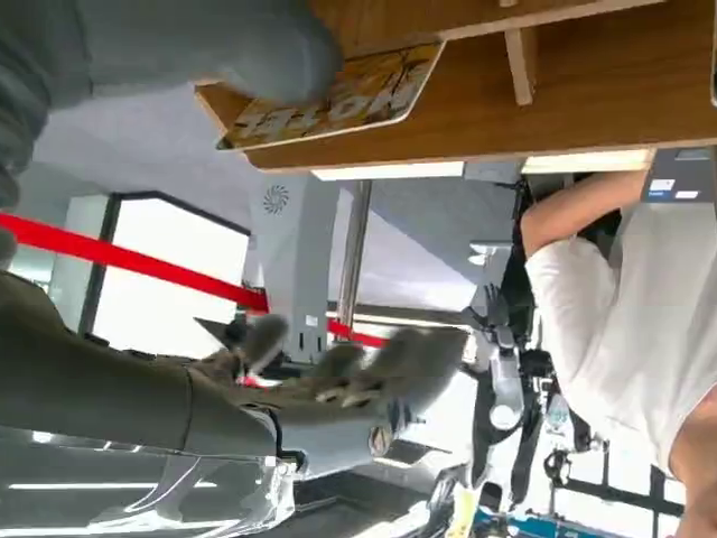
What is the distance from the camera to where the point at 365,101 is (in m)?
0.116

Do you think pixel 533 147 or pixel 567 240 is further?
pixel 567 240

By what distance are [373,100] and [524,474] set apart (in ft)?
6.474

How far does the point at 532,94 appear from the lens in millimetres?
133

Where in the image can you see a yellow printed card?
[335,96]

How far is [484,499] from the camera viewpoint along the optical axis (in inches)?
68.41

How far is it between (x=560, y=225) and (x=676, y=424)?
0.332m

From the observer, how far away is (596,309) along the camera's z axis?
790 mm

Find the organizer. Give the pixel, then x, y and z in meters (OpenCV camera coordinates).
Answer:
(587, 101), at (0.059, -0.044, 0.127)

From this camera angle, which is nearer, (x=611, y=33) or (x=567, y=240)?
(x=611, y=33)

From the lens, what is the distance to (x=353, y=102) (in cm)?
11.9

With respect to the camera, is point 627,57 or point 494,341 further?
point 494,341

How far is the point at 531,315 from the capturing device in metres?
1.969

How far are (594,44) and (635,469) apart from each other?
901.2 cm

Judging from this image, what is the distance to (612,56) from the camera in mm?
129

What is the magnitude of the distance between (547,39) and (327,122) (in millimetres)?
72

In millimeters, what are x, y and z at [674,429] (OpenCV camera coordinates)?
(444, 226, 685)

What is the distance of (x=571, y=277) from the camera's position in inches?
31.60

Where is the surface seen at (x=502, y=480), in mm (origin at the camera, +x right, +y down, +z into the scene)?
(511, 752, 1725)
